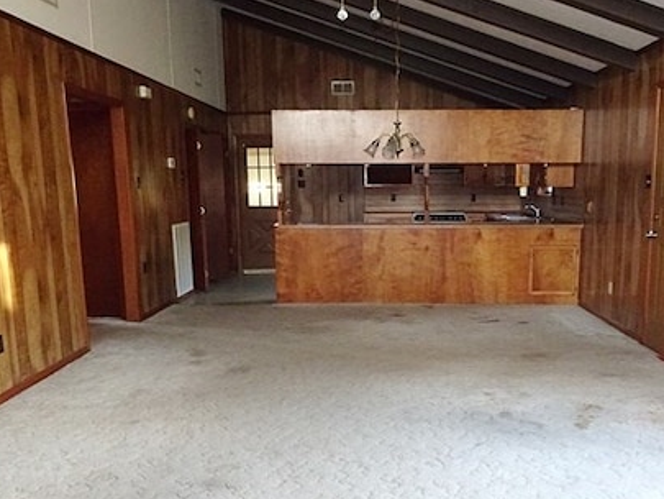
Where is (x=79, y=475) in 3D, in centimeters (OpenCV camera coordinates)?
(-119, 107, 299)

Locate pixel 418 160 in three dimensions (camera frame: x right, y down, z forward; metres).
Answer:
(0.97, -0.99, 6.92)

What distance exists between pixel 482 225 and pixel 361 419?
383cm

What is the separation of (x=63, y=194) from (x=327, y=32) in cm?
454

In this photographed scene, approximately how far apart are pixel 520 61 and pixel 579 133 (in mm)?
1110

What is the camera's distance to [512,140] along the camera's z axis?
22.5 ft

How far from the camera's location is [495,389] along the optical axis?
3.99 metres

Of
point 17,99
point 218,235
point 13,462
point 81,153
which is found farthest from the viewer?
point 218,235

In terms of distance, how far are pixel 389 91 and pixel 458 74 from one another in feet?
4.64

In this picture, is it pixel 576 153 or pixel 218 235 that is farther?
pixel 218 235

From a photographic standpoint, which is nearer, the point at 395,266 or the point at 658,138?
the point at 658,138

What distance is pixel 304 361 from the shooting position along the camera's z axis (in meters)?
4.77

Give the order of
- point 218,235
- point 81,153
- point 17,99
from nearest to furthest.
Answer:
point 17,99 → point 81,153 → point 218,235

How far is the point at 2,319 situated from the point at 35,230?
704 mm

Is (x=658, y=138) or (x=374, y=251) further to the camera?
(x=374, y=251)

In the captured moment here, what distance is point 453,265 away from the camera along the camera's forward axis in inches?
271

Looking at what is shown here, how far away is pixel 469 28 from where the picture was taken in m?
6.22

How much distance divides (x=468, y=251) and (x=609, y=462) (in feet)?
13.4

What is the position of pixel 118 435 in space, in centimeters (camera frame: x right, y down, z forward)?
(-116, 102, 345)

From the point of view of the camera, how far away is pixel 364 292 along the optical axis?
7007mm

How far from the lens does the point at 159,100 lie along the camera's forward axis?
6.86 m

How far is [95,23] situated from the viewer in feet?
17.4

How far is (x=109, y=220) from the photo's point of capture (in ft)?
20.4
